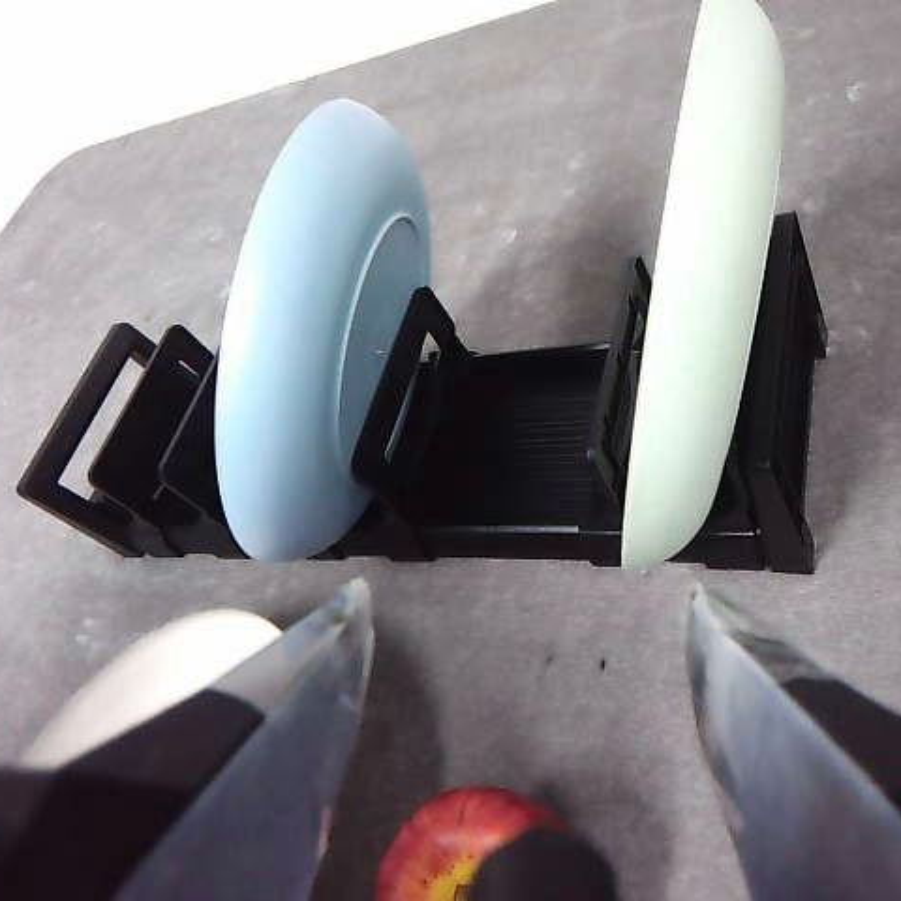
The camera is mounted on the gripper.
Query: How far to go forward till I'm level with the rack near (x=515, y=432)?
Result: 28.7 cm
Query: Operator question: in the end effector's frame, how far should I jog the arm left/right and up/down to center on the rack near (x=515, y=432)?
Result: left: 0.6 cm and down: 7.5 cm
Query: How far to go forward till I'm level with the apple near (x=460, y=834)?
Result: 8.8 cm
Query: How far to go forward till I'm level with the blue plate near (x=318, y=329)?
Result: 17.2 cm
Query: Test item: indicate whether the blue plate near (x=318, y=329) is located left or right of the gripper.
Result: left
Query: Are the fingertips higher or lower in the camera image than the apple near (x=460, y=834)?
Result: higher
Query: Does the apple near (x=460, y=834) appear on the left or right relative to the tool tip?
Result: left
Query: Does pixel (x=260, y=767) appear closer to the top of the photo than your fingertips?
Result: no
